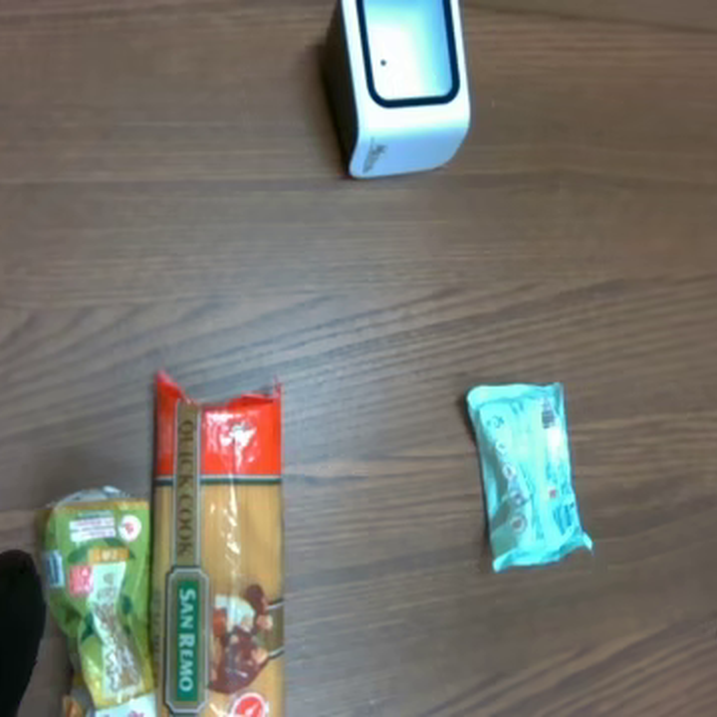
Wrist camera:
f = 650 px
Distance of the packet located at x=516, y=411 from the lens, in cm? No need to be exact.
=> 49 centimetres.
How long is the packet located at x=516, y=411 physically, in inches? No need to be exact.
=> close to 5 inches
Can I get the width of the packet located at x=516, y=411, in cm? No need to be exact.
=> I'd put it at 7 centimetres.
